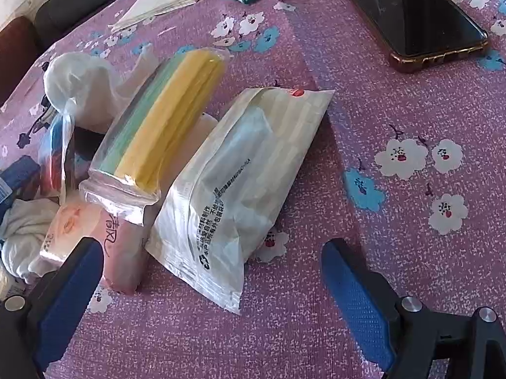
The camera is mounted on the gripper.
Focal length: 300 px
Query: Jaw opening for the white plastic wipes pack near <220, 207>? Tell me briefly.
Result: It measures about 4.5cm.
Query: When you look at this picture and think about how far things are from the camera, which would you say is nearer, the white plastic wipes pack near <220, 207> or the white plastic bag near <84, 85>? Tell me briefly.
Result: The nearer one is the white plastic wipes pack.
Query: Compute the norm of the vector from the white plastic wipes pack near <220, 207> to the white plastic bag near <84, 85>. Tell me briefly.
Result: Around 12.5cm.
